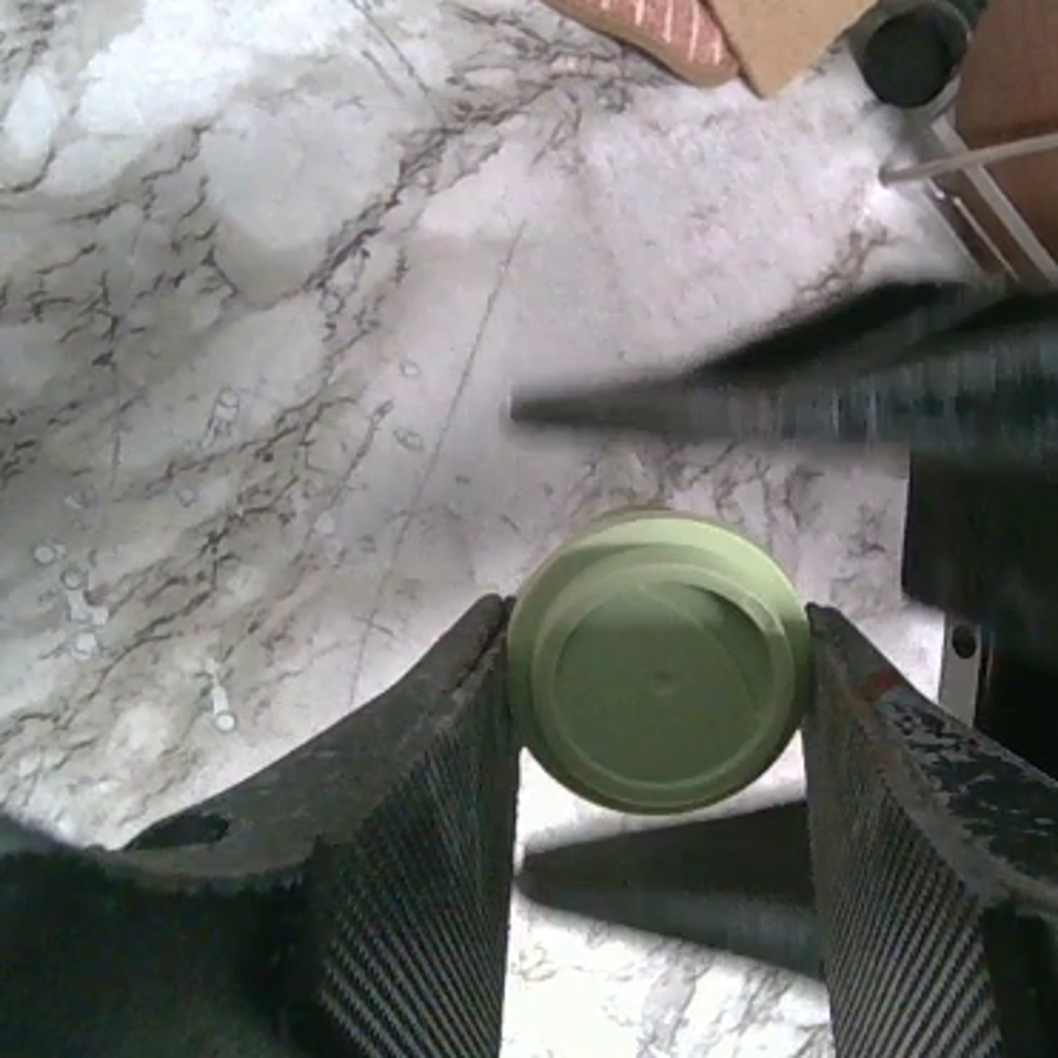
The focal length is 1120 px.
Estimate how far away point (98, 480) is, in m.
0.26
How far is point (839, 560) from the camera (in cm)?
41.2
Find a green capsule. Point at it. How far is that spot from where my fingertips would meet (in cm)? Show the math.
Where the fingertips would meet: at (633, 626), depth ≈ 15.0 cm
Green capsule: at (657, 654), depth ≈ 12.7 cm
Ahead = object depth − fingertip depth = 12.7 − 15.0 = -2.3 cm
Right of the fingertips ≈ 0.4 cm
Down from the fingertips ≈ 0.0 cm
Distance = √(ahead² + right² + down²) = √((-2.3)² + 0.4² + 0.0²) = 2.3 cm
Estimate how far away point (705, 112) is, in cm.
44.4
